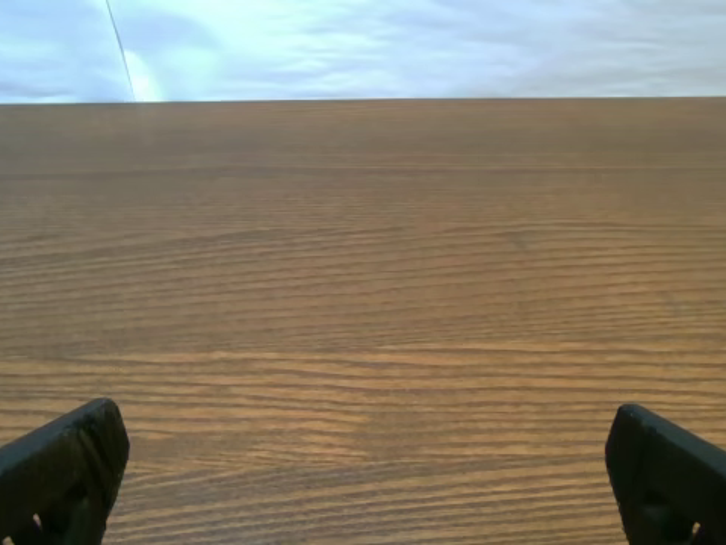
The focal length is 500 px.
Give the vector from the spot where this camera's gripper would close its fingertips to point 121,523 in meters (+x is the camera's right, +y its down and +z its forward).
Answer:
(-0.108, 0.080, 0.120)

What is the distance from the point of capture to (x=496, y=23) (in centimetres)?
54.6

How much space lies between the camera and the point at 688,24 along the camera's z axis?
550mm

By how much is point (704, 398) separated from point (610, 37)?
1.479ft

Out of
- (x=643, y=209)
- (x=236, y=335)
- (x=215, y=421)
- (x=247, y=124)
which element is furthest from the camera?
(x=247, y=124)

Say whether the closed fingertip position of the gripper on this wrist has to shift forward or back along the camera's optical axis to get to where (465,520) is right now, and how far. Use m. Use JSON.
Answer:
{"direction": "forward", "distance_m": 0.122}

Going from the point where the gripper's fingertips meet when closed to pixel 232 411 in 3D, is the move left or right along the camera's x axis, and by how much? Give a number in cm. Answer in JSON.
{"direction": "left", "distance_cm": 7.1}

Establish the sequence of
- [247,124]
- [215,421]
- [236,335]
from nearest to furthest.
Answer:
[215,421] → [236,335] → [247,124]

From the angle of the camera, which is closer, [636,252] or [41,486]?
[41,486]

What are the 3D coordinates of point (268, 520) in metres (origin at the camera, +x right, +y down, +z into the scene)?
(-0.042, 0.111, 0.220)

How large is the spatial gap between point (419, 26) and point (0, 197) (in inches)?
17.54

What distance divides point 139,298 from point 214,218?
0.10 meters

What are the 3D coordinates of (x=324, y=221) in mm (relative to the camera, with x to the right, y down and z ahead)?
(-31, -41, 399)

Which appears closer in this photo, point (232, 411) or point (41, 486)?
point (41, 486)

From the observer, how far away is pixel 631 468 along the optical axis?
0.293ft

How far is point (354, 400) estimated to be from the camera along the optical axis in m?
0.27

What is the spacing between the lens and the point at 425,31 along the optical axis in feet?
1.80

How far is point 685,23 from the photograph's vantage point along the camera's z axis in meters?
0.55

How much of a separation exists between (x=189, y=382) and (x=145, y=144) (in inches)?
12.57

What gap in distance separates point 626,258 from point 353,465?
25.8 centimetres

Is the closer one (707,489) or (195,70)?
(707,489)

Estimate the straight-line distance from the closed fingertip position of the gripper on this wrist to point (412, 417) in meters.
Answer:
0.17

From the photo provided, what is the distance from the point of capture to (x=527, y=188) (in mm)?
440

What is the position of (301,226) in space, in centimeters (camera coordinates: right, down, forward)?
(-4.9, -3.7, 39.5)

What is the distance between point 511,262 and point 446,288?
5.8 cm

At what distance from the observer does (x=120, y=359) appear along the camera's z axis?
291mm

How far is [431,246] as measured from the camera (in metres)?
0.38
